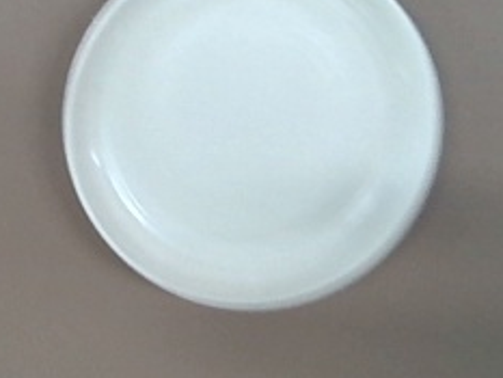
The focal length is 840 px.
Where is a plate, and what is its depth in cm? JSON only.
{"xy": [251, 115], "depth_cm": 46.2}
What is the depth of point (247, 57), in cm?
45.6
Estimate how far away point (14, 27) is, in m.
0.464
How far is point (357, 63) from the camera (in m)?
0.450
